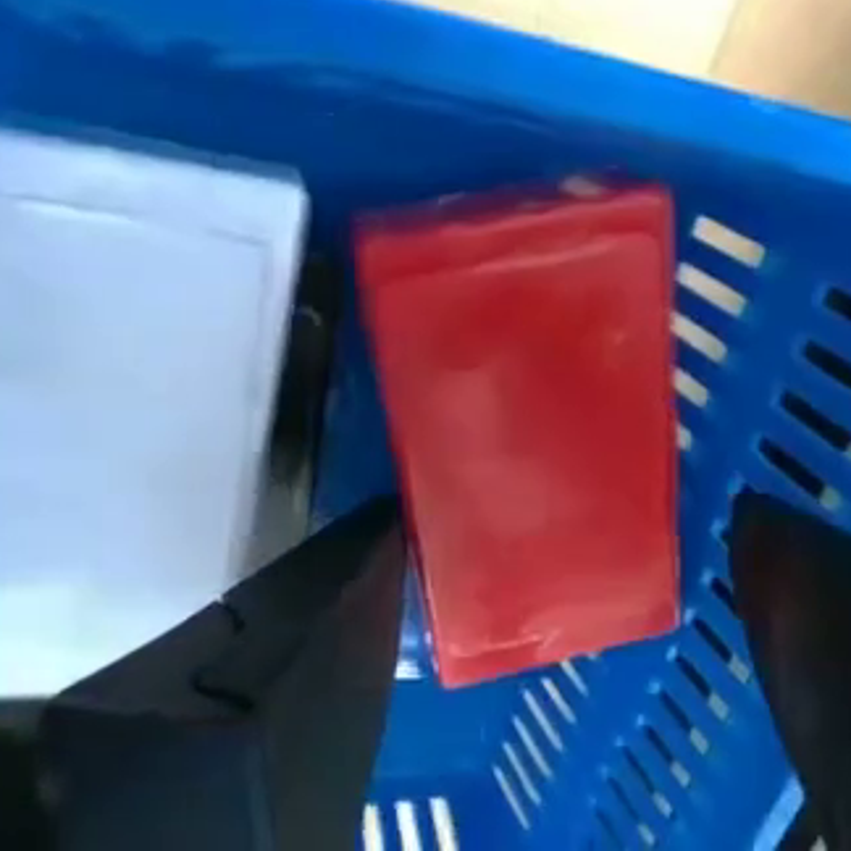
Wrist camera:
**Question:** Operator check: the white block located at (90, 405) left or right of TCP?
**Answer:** left

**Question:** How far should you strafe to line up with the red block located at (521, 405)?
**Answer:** left by 0.6 cm

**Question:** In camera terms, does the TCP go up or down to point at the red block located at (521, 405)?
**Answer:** up

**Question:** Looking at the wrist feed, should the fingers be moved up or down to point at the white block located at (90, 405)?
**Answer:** up

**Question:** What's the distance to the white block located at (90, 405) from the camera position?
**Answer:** ~9.6 cm

